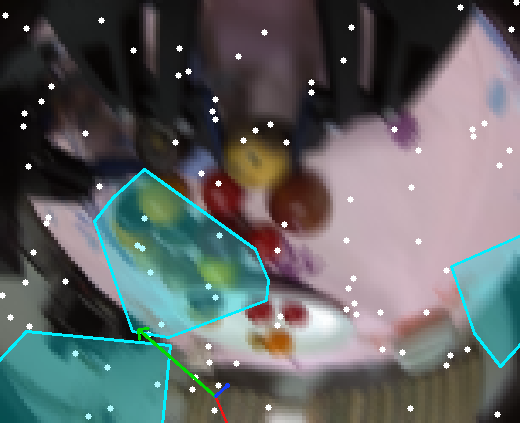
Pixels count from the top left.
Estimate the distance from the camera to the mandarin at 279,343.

The mandarin at 279,343 lies at roughly 270 millimeters from the camera.

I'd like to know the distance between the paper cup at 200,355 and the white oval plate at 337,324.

The 3D distance between the paper cup at 200,355 and the white oval plate at 337,324 comes to 331 millimeters.

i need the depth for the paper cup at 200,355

The distance from the camera to the paper cup at 200,355 is 369 millimeters.

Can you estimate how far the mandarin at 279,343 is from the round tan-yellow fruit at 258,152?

The mandarin at 279,343 lies at a distance from the round tan-yellow fruit at 258,152 of about 292 millimeters.

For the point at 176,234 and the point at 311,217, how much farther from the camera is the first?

The additional distance from the camera to the point at 176,234, beyond the point at 311,217, is 49 millimeters.

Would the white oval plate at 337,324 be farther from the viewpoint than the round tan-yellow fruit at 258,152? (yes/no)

yes

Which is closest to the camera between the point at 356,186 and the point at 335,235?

Comparing the point at 356,186 with the point at 335,235, the nearer to the camera is the point at 356,186.

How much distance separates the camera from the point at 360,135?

Seen from the camera, the point at 360,135 lies at a depth of 105 millimeters.

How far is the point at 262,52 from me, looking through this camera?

The point at 262,52 appears at a camera distance of 85 millimeters.

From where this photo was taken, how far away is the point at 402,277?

The camera sees the point at 402,277 at a depth of 171 millimeters.

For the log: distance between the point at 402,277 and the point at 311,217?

The direct distance between the point at 402,277 and the point at 311,217 works out to 157 millimeters.

